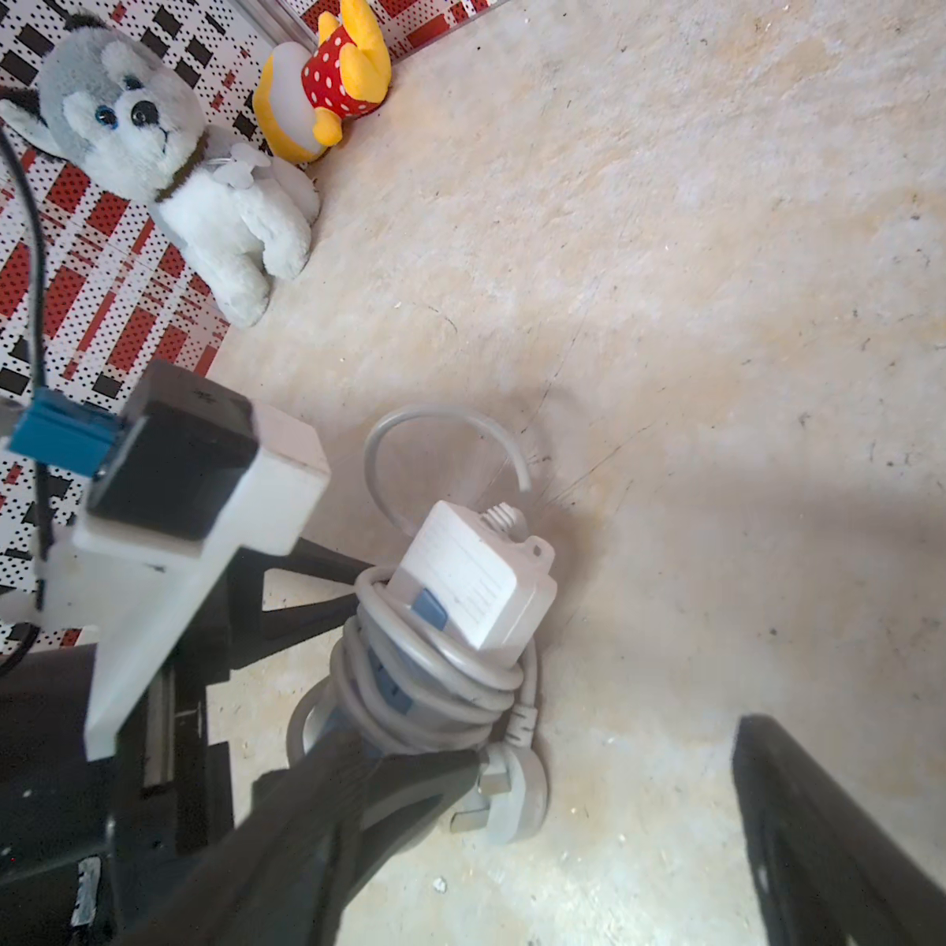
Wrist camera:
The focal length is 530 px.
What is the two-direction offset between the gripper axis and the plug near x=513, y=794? 0.013 meters left, then 0.113 meters down
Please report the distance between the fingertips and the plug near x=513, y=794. ~0.133 meters
